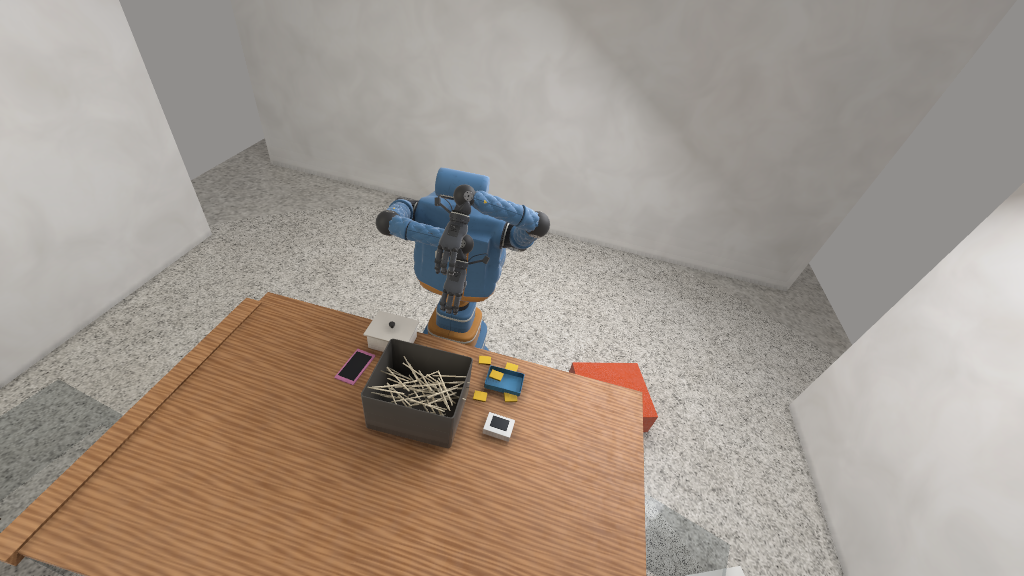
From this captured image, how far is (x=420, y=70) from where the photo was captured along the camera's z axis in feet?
11.176

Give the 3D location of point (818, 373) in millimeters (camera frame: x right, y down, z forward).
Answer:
(2347, 655, 3245)

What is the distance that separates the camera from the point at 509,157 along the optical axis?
12.197 ft

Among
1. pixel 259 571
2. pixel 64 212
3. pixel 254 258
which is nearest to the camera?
pixel 259 571

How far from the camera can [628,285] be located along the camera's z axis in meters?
3.700

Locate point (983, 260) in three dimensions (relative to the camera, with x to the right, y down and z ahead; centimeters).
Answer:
(211.1, -12.3, 189.7)

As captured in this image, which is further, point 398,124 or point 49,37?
point 398,124

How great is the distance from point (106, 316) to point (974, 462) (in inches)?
180.93

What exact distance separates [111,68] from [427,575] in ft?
10.239

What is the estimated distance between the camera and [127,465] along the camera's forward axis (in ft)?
4.627

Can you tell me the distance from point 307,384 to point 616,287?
8.612 feet

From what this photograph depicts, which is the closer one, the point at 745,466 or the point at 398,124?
the point at 745,466

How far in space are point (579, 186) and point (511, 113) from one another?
2.789 ft

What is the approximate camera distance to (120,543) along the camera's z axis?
1.254 m

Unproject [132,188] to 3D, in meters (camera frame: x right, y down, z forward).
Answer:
(-2.404, -0.630, 2.684)

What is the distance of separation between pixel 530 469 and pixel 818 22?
10.564ft

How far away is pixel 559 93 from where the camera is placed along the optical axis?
329.4 centimetres

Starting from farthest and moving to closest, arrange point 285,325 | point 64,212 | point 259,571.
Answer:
1. point 64,212
2. point 285,325
3. point 259,571

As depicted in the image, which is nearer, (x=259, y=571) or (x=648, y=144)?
(x=259, y=571)

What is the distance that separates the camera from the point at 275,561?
127.7 centimetres

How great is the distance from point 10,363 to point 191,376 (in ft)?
5.087

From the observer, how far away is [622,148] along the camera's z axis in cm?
346.0

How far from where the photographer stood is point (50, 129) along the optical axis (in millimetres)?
2192
